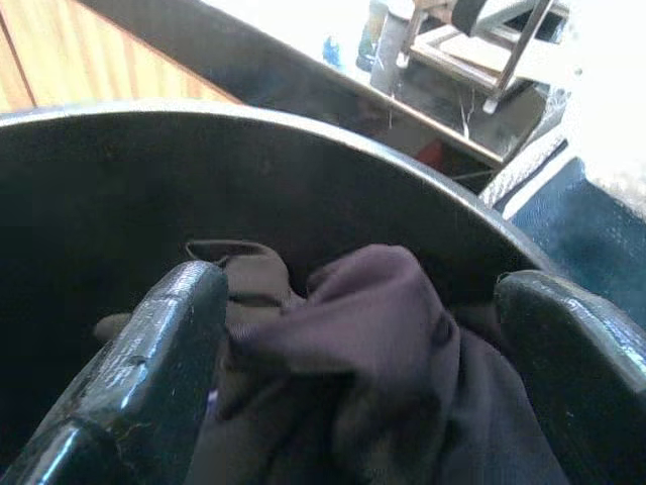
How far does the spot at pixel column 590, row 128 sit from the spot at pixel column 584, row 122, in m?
0.007m
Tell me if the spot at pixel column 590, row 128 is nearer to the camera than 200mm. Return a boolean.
False
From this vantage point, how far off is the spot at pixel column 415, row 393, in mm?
118mm
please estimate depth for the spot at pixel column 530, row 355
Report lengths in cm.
8.7cm
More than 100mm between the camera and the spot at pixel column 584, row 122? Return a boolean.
True
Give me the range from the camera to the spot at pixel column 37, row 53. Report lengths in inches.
34.4in
